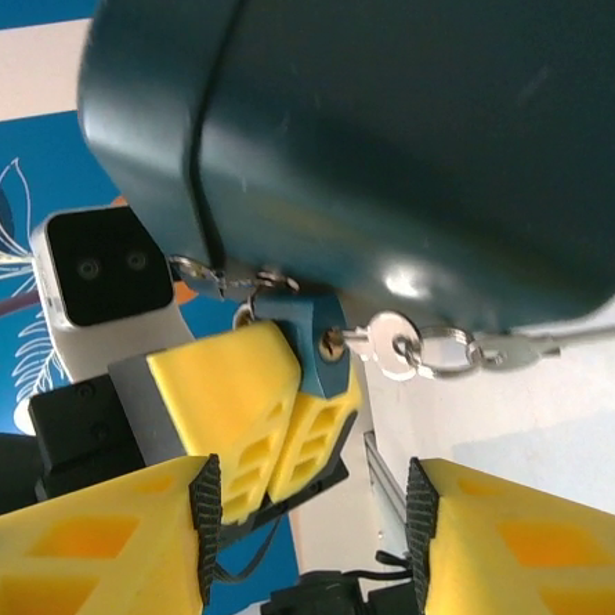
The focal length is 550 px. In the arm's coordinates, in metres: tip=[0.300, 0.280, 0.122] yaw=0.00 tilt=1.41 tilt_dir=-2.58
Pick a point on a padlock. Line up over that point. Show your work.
Padlock: at (313, 326)
Where the gripper would land: right of the image
Gap right in the image ≈ -0.035 m
Gap up in the image ≈ -0.011 m
Image right, in the arm's axes = (cos(yaw), sin(yaw)) = (cos(0.00), sin(0.00)) = (1.000, 0.000)
Image up, in the arm's axes = (-sin(yaw), cos(yaw)) = (0.000, 1.000)
Move = gap right × image right + gap up × image up = -0.035 × (1.000, 0.000) + (-0.011) × (0.000, 1.000) = (-0.035, -0.011) m
Goal = tip + move = (0.300, 0.280) + (-0.035, -0.011) = (0.265, 0.269) m
Length of the move = √((-0.035)² + (-0.011)²) = 0.037 m
Lined up to begin with (within 0.02 m)? 0.037 ≥ 0.02, so no
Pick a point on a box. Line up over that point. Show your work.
Box: at (420, 109)
Where the gripper would land: right of the image
Gap right in the image ≈ -0.026 m
Gap up in the image ≈ 0.056 m
Image right, in the arm's axes = (cos(yaw), sin(yaw)) = (cos(0.00), sin(0.00)) = (1.000, 0.000)
Image up, in the arm's axes = (-sin(yaw), cos(yaw)) = (0.000, 1.000)
Move = gap right × image right + gap up × image up = -0.026 × (1.000, 0.000) + 0.056 × (0.000, 1.000) = (-0.026, 0.056) m
Goal = tip + move = (0.300, 0.280) + (-0.026, 0.056) = (0.274, 0.336) m
Length of the move = √((-0.026)² + 0.056²) = 0.062 m
Lined up to begin with (within 0.02 m)? 0.062 ≥ 0.02, so no
